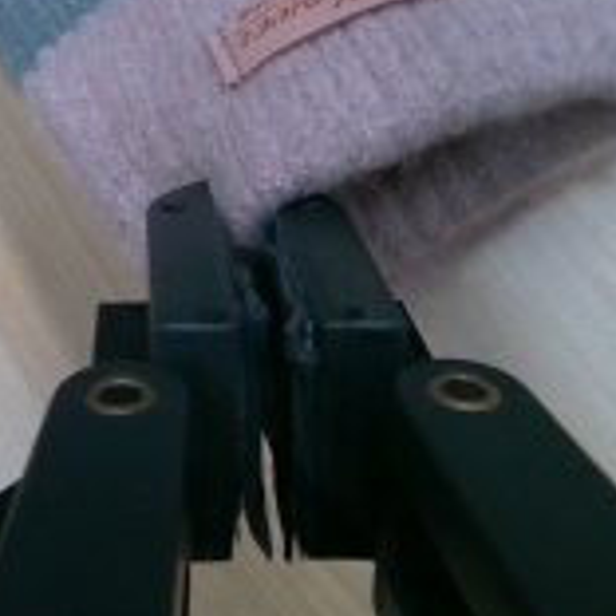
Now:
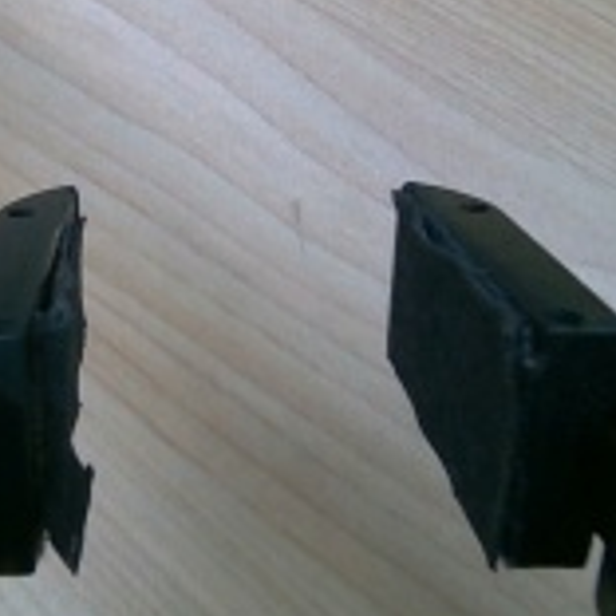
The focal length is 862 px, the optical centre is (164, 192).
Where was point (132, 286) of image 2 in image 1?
out of view
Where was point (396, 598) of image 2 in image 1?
out of view
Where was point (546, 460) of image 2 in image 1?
on the gripper
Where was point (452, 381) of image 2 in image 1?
on the gripper
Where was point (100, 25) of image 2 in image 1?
out of view
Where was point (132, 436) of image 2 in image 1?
out of view
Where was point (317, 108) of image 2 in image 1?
out of view
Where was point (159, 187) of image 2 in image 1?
out of view
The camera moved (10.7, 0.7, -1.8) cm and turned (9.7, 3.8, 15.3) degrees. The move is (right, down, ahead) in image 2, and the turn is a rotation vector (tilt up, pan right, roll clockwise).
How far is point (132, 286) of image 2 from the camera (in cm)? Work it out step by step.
Match in image 1: out of view, so can't triangulate
Depth by eye ≈ 16.1 cm
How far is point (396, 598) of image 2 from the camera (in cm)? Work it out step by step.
Match in image 1: out of view, so can't triangulate
Depth by eye ≈ 13.6 cm
